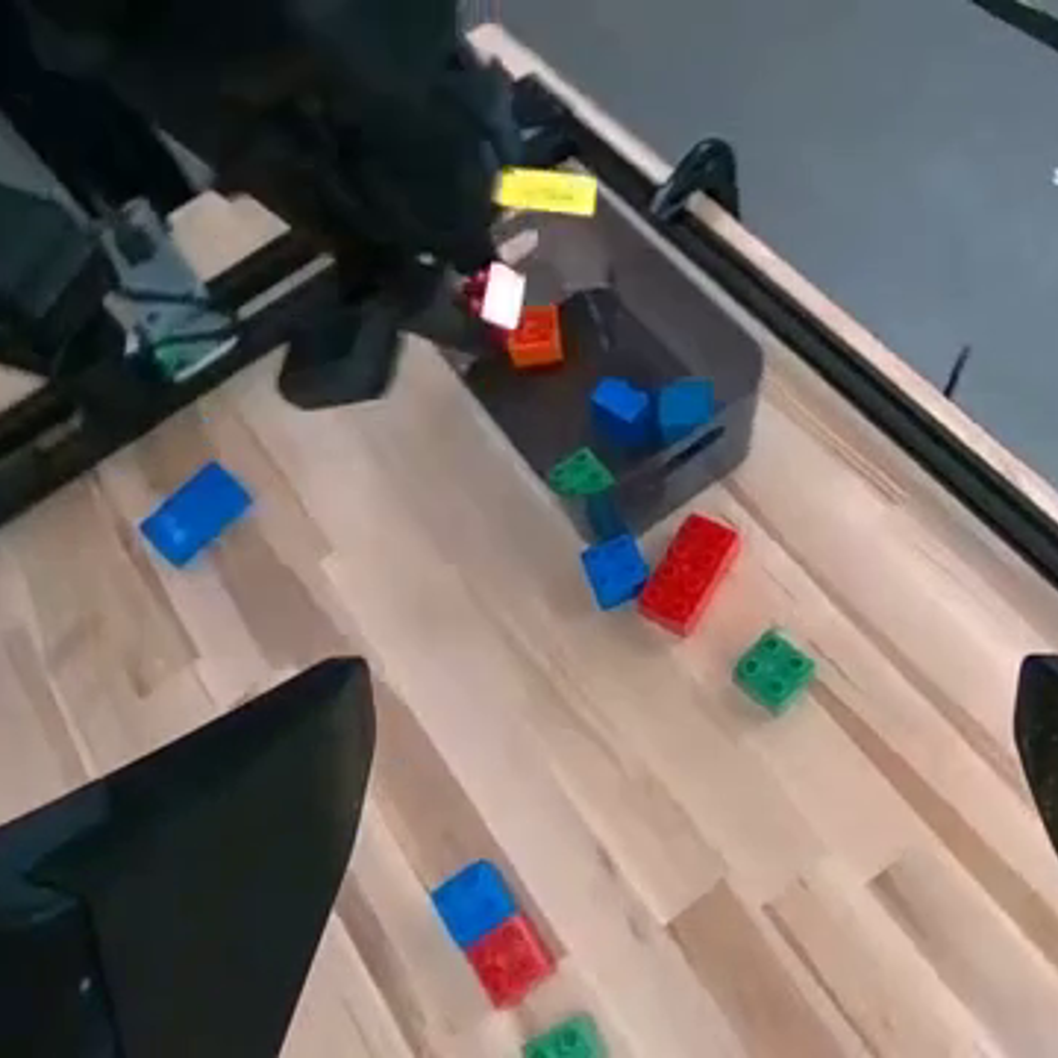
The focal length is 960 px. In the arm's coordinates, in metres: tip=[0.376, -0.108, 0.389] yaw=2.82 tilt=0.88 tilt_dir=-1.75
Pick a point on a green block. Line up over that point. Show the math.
Green block: pixel (768, 671)
Going straight down, the gripper lands at: (782, 973)
Offset right in the image: about 0.005 m
Offset up in the image: about 0.143 m
Image right, in the arm's axes = (cos(yaw), sin(yaw)) = (cos(2.82), sin(2.82)) = (-0.949, 0.316)
Image up, in the arm's axes = (-sin(yaw), cos(yaw)) = (-0.316, -0.949)
Move = offset right * image right + offset up * image up = 0.005 * (-0.949, 0.316) + 0.143 * (-0.316, -0.949) = (-0.050, -0.134) m
Target = tip + move = (0.376, -0.108) + (-0.050, -0.134) = (0.326, -0.242) m
Distance to move = sqrt((-0.050)^2 + (-0.134)^2) = 0.143 m
Already lined up (within 0.02 m)? 0.143 >= 0.02, so no
